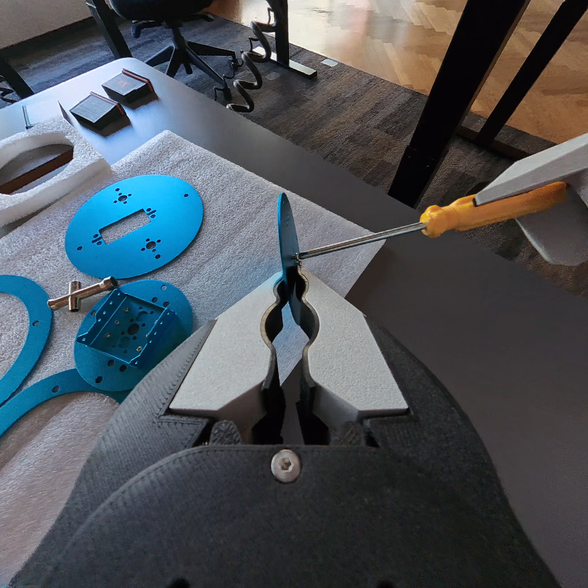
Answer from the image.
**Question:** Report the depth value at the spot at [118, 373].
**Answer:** Depth: 16.1cm.

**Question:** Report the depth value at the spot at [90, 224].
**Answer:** Depth: 22.1cm.

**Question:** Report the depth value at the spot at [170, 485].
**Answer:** Depth: 4.7cm.

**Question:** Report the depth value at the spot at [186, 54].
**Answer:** Depth: 149.5cm.

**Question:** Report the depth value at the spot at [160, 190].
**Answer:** Depth: 23.9cm.

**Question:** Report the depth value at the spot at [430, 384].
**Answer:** Depth: 7.1cm.

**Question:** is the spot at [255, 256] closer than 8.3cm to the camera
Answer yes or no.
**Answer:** no

